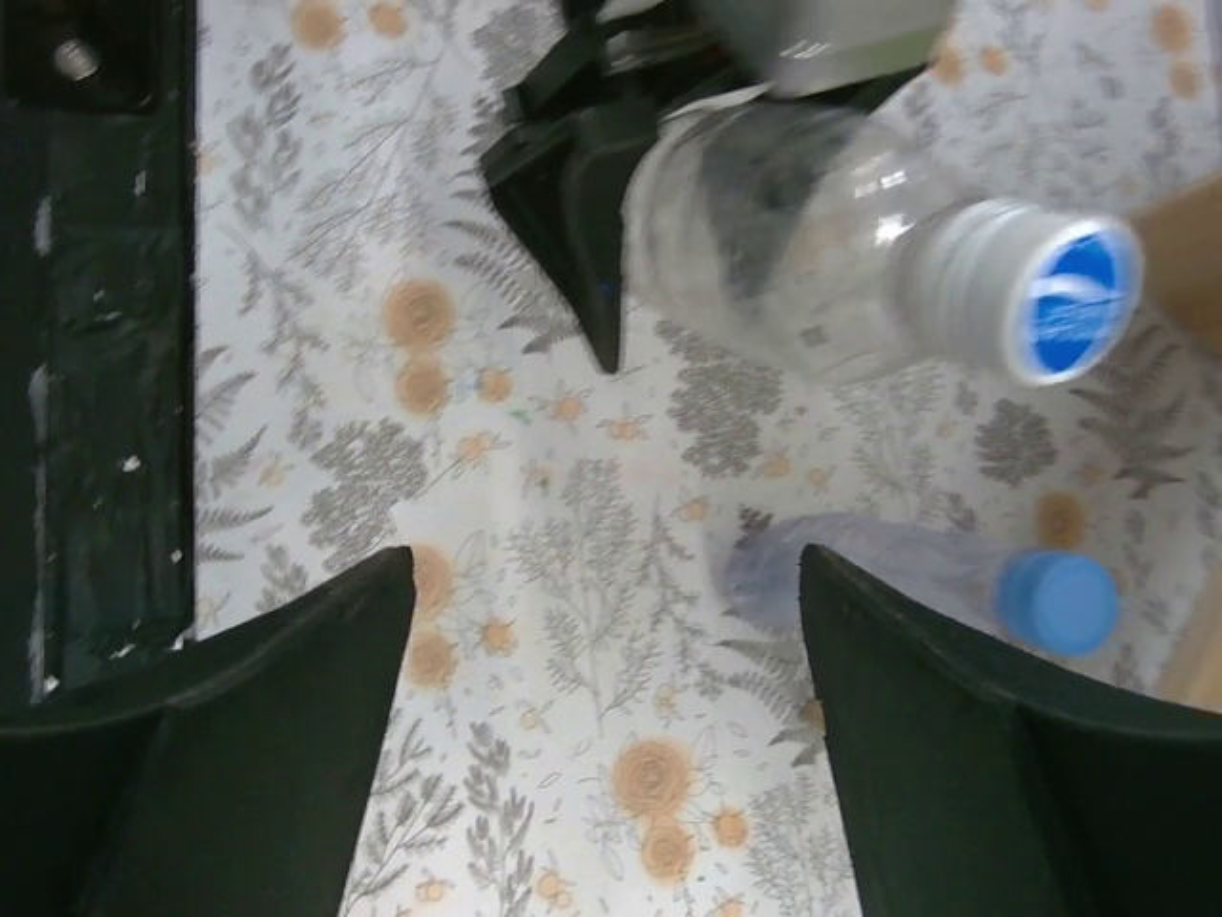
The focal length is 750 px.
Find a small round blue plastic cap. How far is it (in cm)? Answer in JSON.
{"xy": [1058, 602], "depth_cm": 23.3}
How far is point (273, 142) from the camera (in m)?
0.41
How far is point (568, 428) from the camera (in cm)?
42.7
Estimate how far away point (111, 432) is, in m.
0.38
